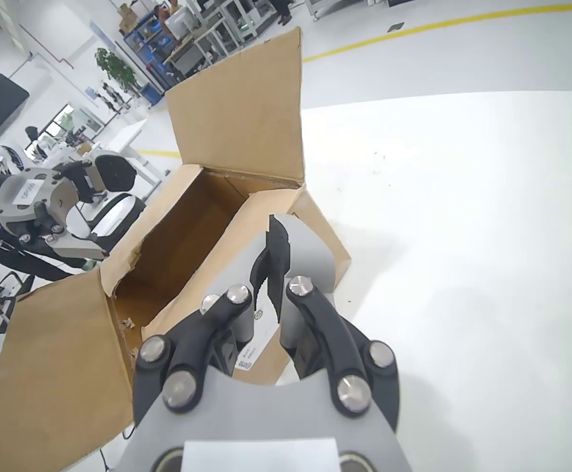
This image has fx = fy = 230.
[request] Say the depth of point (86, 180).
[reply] around 10.1 in
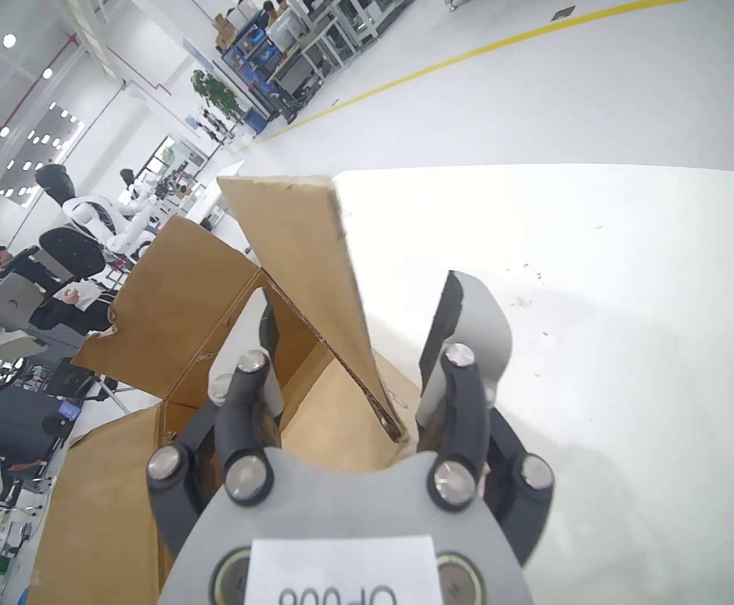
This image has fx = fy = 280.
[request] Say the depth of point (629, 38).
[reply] around 43.0 in
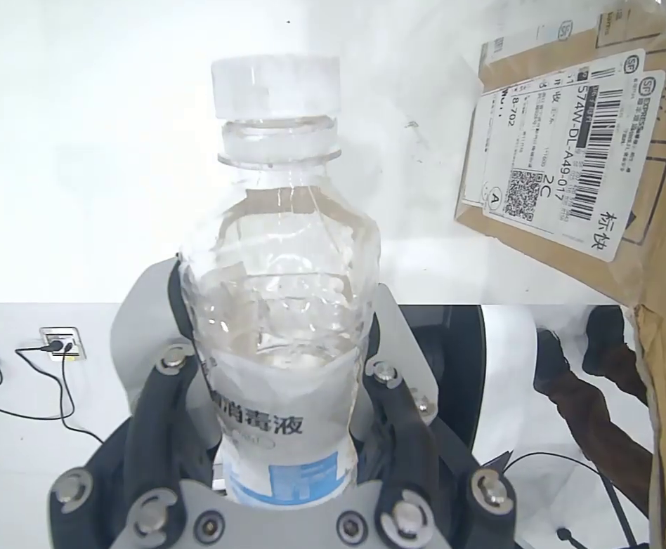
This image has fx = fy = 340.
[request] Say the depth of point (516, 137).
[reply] around 8.7 in
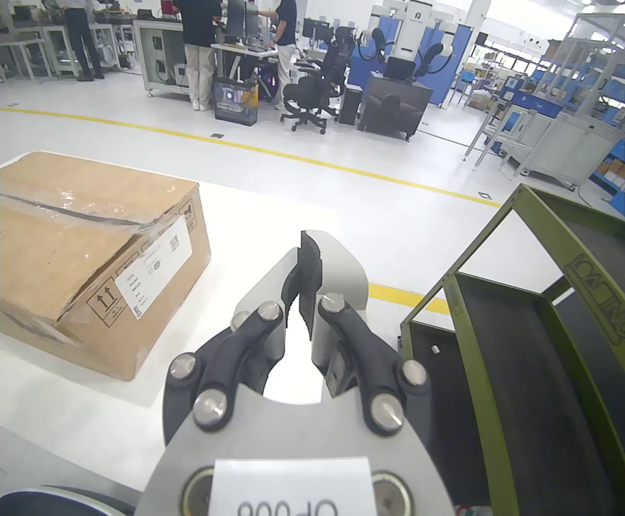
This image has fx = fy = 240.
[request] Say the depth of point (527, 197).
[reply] around 16.3 in
